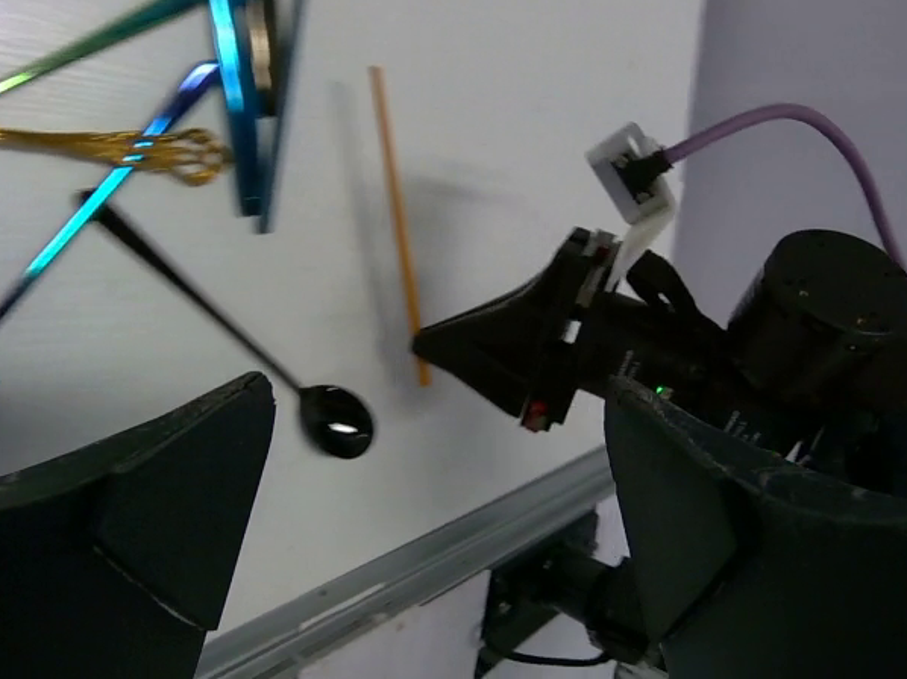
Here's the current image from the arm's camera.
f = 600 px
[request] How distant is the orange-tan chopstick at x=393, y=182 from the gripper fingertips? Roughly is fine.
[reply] 25 centimeters.
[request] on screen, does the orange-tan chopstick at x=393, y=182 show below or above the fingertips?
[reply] Above.
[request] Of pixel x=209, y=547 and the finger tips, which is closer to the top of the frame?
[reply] The finger tips.
